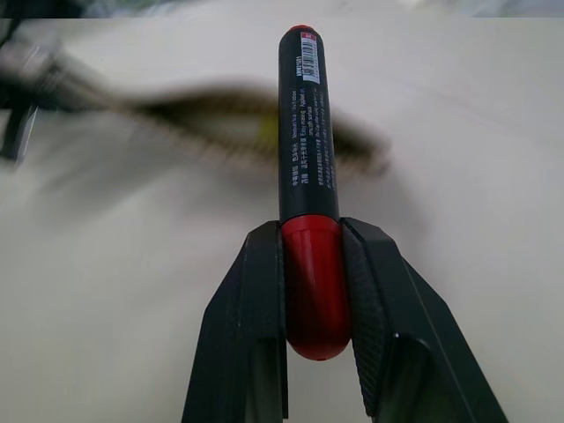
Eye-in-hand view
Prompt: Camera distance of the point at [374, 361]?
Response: 6.3 cm

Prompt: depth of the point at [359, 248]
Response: 7.6 cm

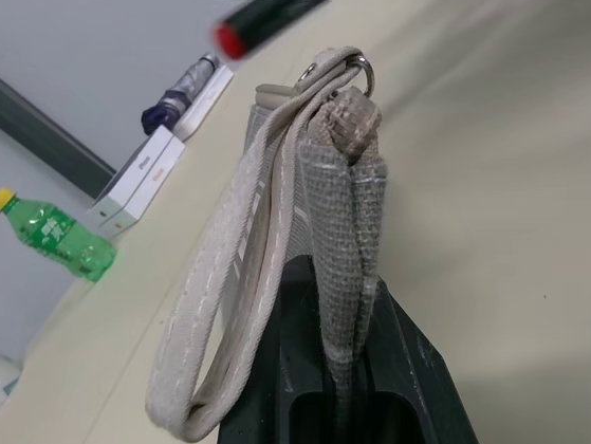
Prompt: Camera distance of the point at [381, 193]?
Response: 6.2 cm

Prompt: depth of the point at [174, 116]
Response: 69.6 cm

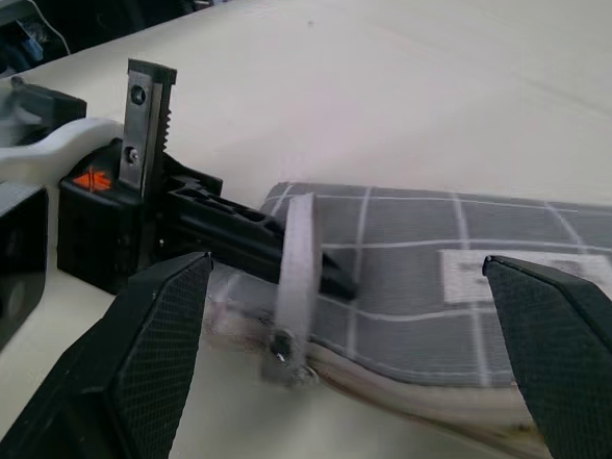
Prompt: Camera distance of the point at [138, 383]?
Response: 6.2 cm

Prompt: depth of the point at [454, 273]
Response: 15.5 cm

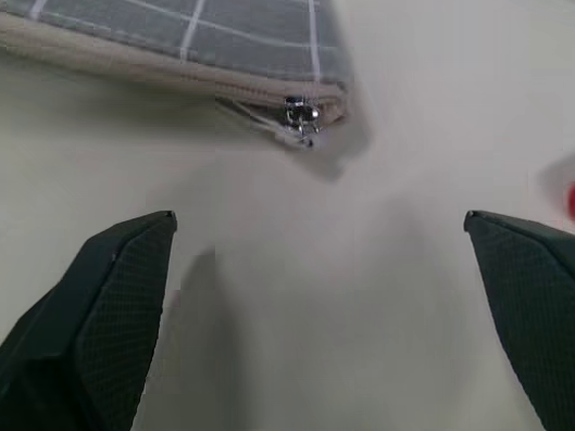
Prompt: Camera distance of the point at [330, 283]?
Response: 11.3 cm

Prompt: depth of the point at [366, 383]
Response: 10.1 cm

